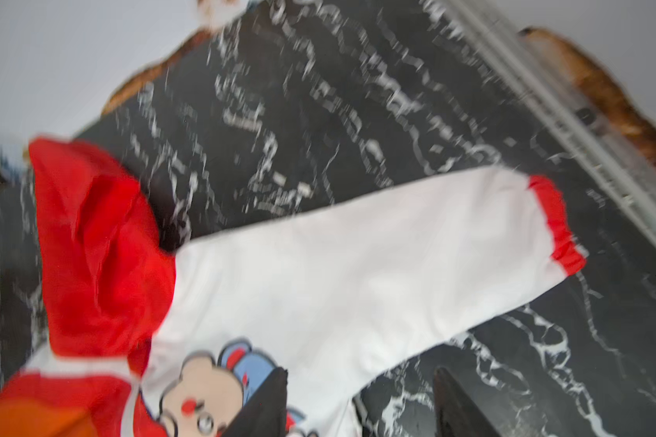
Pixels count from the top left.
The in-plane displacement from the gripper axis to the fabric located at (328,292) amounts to 1.3 in left and 2.8 in down.
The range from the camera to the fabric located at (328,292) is 9.8 in.
